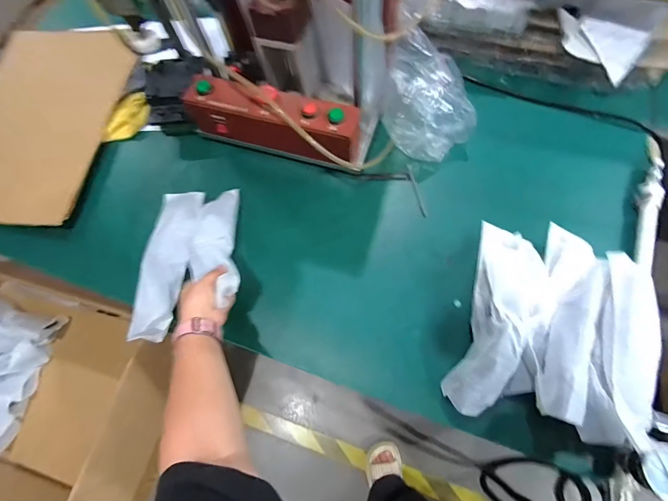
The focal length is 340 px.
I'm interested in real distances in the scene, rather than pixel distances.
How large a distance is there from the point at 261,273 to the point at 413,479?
3.098 feet

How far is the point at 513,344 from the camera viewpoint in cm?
47.2

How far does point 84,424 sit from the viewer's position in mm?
833

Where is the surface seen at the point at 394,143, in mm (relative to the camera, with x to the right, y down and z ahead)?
(121, -216, 684)

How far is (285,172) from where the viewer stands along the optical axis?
64.9 centimetres

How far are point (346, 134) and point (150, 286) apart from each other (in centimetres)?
42.3

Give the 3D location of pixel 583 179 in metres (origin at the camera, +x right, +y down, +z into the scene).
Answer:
(0.463, -0.132, 0.632)

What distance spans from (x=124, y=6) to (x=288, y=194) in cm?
40.1

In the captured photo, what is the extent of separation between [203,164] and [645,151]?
868mm

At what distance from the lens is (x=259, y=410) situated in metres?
1.181

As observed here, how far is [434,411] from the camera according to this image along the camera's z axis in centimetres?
53.6

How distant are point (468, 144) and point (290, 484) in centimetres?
115.6

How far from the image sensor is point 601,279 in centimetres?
52.1

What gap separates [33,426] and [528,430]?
1.054m

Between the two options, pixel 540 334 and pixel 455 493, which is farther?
pixel 455 493

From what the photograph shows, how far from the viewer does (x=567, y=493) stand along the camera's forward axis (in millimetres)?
1045

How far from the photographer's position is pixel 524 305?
20.26 inches

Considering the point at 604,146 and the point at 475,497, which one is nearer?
the point at 604,146

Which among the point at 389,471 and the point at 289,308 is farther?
the point at 389,471

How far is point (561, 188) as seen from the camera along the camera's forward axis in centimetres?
63.3

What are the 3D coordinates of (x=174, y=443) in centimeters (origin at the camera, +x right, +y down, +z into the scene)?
(-14.8, 17.9, 31.5)

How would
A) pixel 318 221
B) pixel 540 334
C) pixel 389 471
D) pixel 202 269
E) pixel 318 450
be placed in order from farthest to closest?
pixel 318 450 > pixel 389 471 > pixel 318 221 > pixel 202 269 > pixel 540 334

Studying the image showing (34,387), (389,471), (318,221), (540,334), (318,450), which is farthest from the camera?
(318,450)
